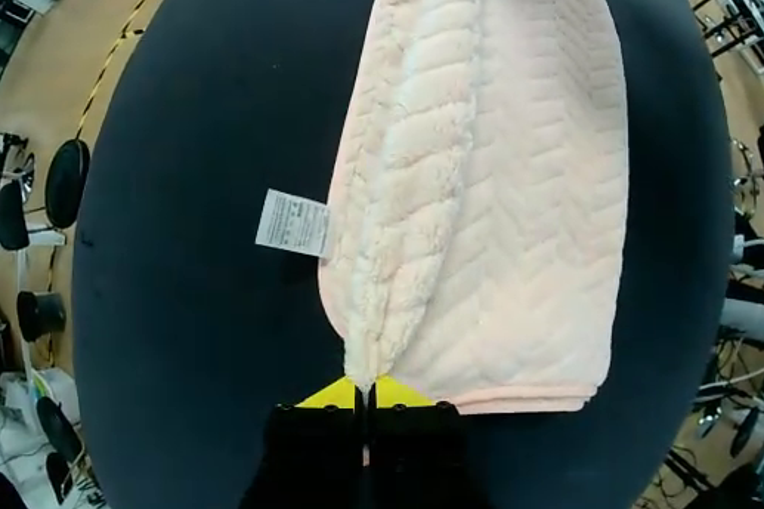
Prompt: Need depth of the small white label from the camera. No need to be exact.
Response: 7 inches

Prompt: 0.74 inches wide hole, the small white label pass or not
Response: nope

